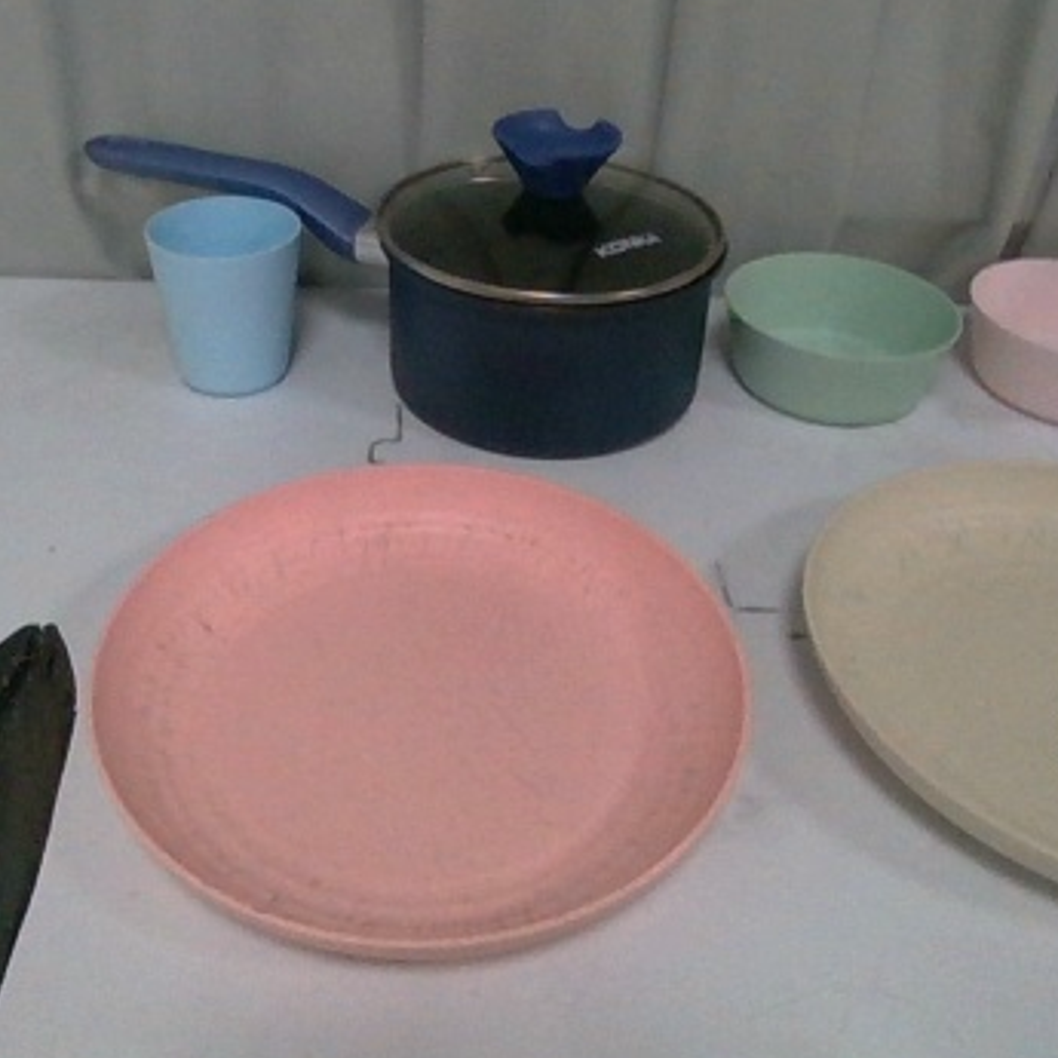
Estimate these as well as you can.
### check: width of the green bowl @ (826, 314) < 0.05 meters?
No.

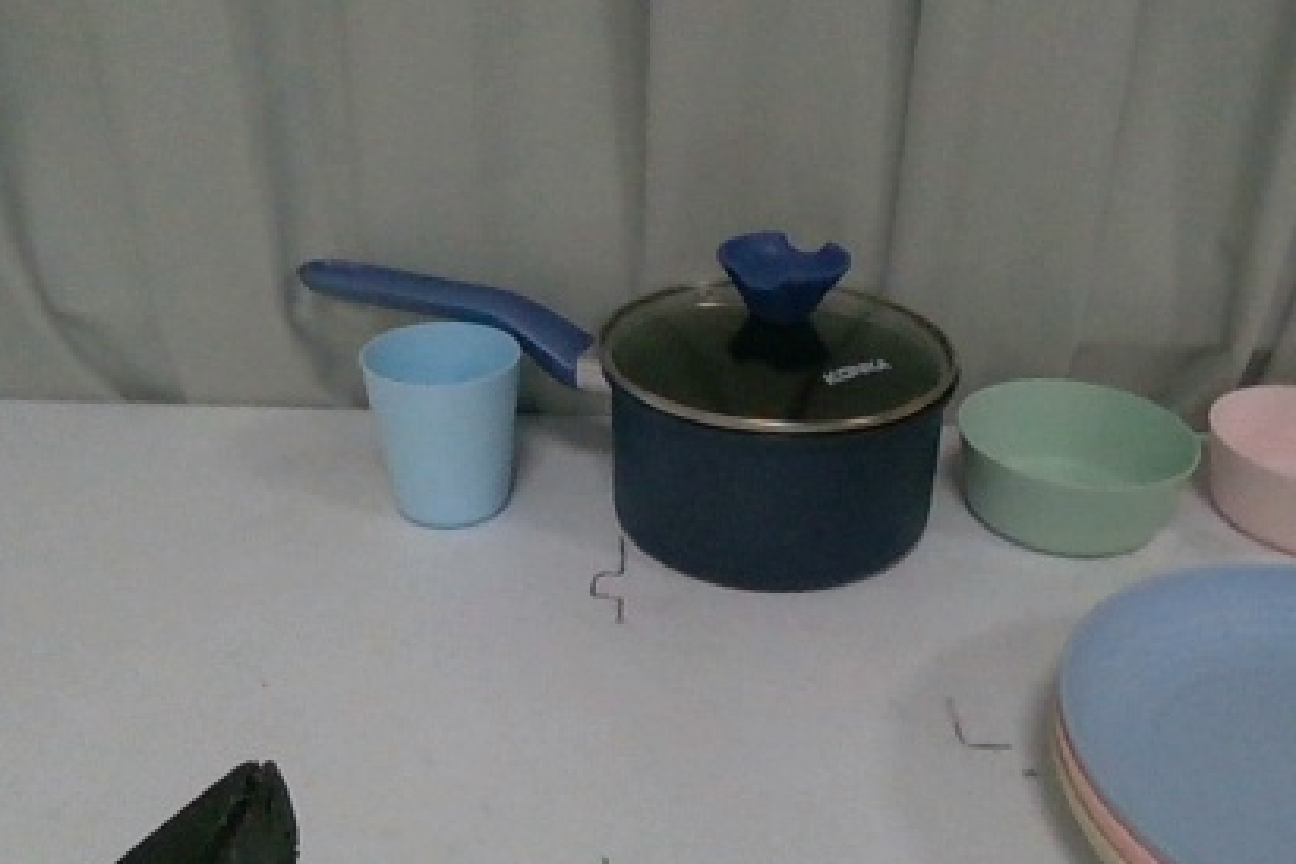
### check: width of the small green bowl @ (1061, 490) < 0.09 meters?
No.

